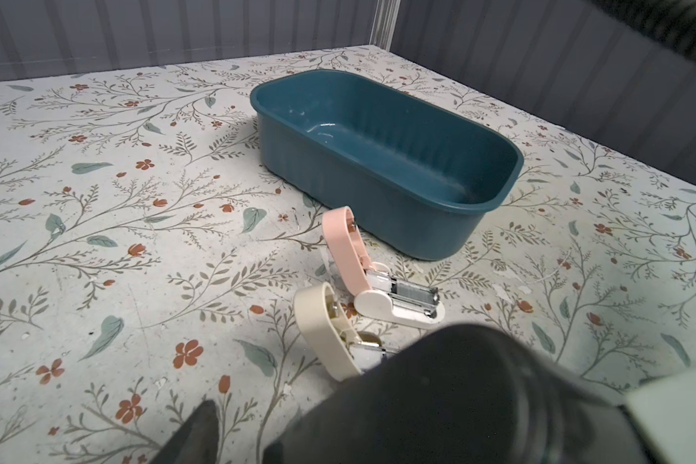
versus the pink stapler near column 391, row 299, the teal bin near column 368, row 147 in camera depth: farther
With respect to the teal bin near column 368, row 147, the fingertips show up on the left side of the frame.
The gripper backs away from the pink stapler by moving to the left.
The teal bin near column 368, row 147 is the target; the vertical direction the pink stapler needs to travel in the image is up.
